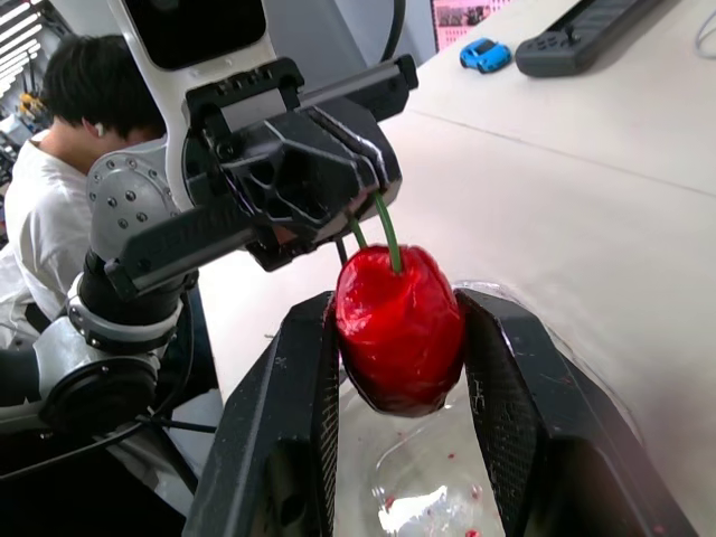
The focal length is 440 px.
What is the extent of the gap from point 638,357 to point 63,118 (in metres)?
0.99

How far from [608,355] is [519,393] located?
9.14 inches

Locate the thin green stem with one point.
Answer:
[388,231]

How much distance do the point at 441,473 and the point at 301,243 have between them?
7.68 inches

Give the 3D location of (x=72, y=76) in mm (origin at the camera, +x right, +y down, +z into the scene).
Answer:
(-524, -351, 800)

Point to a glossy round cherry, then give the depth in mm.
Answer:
[397, 336], 77 mm

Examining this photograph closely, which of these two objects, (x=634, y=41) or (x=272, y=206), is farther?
(x=634, y=41)

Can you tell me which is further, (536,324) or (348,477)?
(348,477)

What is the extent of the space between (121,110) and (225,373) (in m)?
0.64

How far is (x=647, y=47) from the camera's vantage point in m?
0.45

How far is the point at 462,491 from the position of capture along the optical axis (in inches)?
9.80

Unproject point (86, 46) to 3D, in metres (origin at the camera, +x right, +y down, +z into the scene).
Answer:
(-0.500, -0.409, 0.805)

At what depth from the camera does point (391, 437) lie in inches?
11.48

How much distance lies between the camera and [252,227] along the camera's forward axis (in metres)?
0.14

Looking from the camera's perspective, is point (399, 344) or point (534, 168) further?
point (534, 168)

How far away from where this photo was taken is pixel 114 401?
27.2cm

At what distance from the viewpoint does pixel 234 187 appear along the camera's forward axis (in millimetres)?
117

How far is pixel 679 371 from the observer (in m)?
0.23

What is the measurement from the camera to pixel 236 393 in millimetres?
65
